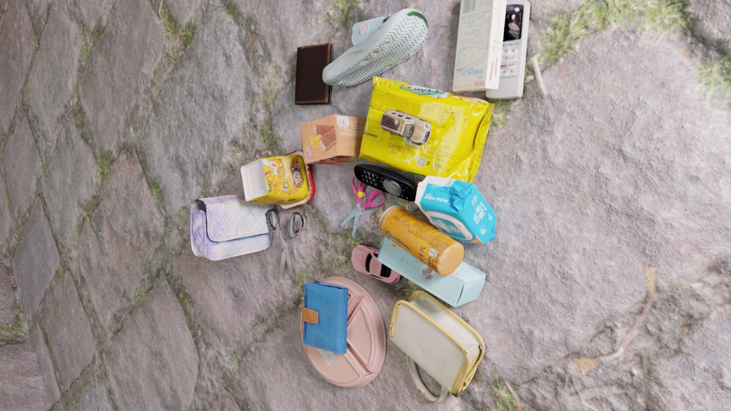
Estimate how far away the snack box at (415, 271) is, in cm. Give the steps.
Edges: (382, 241), (479, 296)
Real span ≈ 18.9 cm
Span in pixels = √((479 − 382)² + (296 − 241)²) = 112 px
Focal length ≈ 520 px
Distance = focal length × real span ÷ span in pixels = 520 × 18.9 ÷ 112 = 87.8 cm
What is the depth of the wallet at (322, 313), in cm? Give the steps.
Edges: (326, 283), (324, 350)
Real span ≈ 13.4 cm
Span in pixels = √((326 − 324)² + (350 − 283)²) = 67 px
Distance = focal length × real span ÷ span in pixels = 520 × 13.4 ÷ 67 = 104.0 cm
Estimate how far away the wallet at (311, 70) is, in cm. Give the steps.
Edges: (314, 45), (312, 104)
Real span ≈ 12.4 cm
Span in pixels = √((314 − 312)² + (104 − 45)²) = 59 px
Distance = focal length × real span ÷ span in pixels = 520 × 12.4 ÷ 59 = 109.3 cm
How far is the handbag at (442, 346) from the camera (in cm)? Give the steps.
Edges: (411, 294), (465, 389)
Real span ≈ 19.1 cm
Span in pixels = √((465 − 411)² + (389 − 294)²) = 109 px
Distance = focal length × real span ÷ span in pixels = 520 × 19.1 ÷ 109 = 91.1 cm
